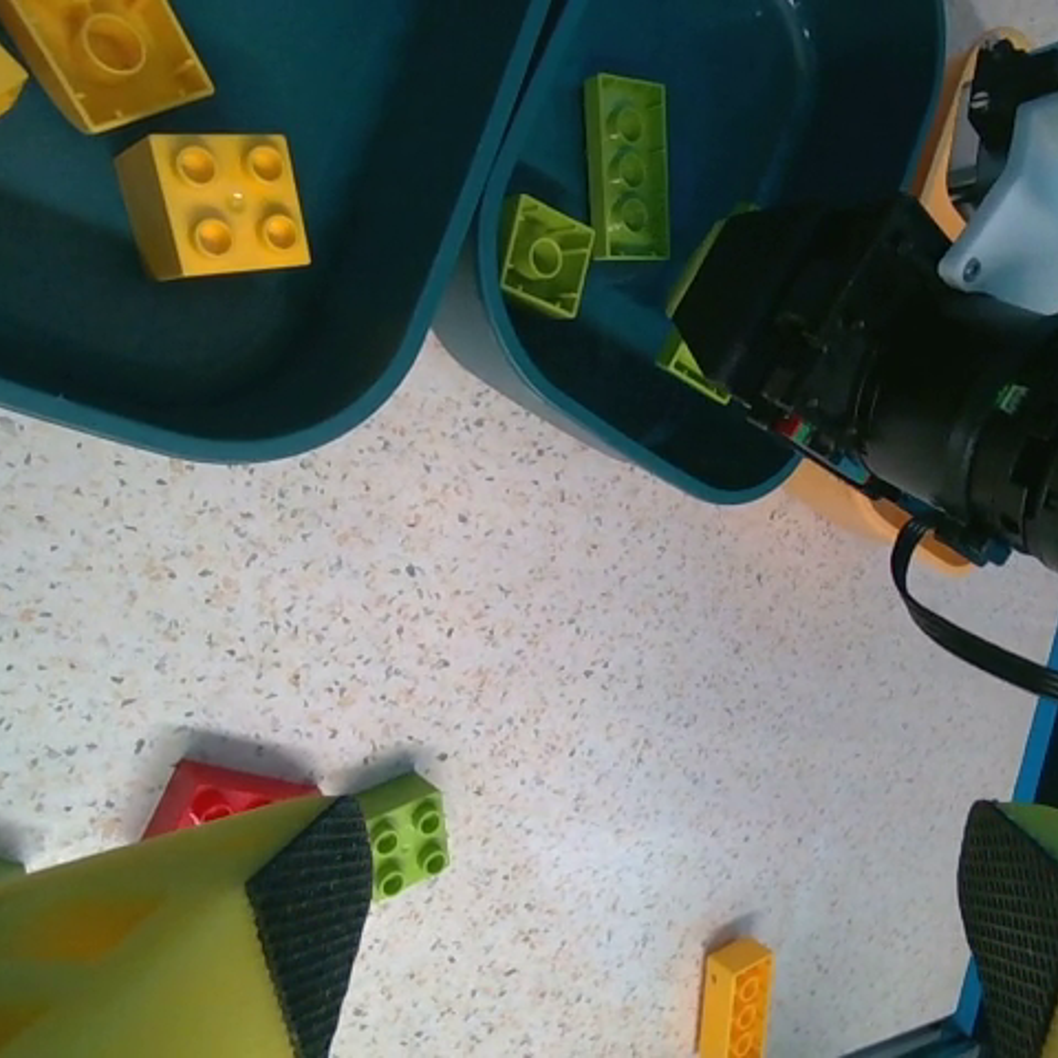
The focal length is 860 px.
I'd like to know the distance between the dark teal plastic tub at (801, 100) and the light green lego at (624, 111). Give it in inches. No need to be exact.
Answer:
Approximately 5 inches.
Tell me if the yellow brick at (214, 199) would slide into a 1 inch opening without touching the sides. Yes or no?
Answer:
no
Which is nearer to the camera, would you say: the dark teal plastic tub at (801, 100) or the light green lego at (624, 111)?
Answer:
The light green lego is closest.
